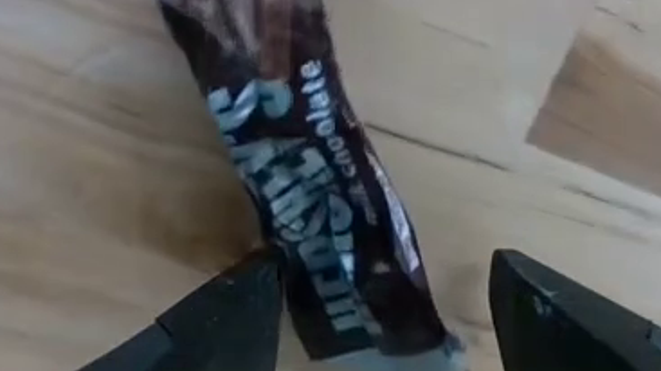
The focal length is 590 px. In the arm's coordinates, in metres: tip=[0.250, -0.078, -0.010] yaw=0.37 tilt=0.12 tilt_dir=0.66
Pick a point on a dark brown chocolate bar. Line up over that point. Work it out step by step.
Dark brown chocolate bar: pixel (307, 217)
Going straight down, the gripper lands at: (392, 279)
Error right in the picture ≈ -0.016 m
Error up in the picture ≈ 0.019 m
Picture right, in the arm's axes = (cos(yaw), sin(yaw)) = (cos(0.37), sin(0.37)) = (0.932, 0.362)
Picture up, in the arm's axes = (-sin(yaw), cos(yaw)) = (-0.362, 0.932)
Move = error right × picture right + error up × picture up = -0.016 × (0.932, 0.362) + 0.019 × (-0.362, 0.932) = (-0.022, 0.012) m
Target = tip + move = (0.250, -0.078) + (-0.022, 0.012) = (0.228, -0.066) m
Distance to move = √((-0.022)² + 0.012²) = 0.025 m
Lined up before moving (within 0.02 m)? 0.025 ≥ 0.02, so no
